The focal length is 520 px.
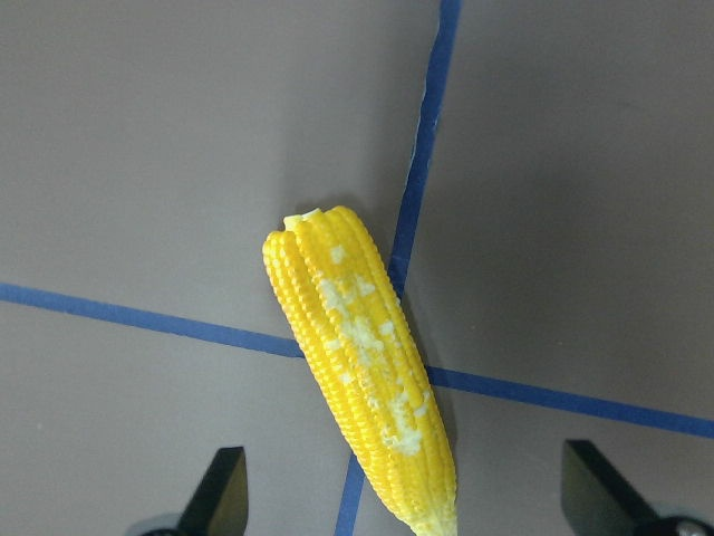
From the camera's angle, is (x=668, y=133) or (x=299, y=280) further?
(x=668, y=133)

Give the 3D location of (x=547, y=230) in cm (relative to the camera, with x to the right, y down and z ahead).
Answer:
(9.4, -2.0, 26.0)

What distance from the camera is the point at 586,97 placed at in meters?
0.250

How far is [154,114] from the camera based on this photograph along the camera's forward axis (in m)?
0.258

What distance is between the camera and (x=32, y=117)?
260 millimetres

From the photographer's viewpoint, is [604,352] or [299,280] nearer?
[299,280]

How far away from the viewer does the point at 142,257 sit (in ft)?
0.884

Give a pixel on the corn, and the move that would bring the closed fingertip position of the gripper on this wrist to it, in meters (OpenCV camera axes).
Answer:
[357, 380], offset (-0.014, -0.009, 0.067)

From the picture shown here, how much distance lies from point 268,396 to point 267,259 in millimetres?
87

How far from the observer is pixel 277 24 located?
9.80 inches

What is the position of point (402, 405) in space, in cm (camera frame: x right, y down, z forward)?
(1.9, 6.1, 23.3)

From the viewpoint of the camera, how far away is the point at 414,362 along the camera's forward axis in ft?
0.788

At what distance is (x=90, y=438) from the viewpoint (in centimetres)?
28.6

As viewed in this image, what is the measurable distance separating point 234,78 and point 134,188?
75 mm

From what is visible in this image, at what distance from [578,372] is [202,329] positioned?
19.9 cm

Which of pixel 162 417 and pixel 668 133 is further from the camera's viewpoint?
pixel 162 417

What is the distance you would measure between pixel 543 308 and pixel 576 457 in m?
0.141

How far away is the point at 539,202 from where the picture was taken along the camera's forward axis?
0.258 meters
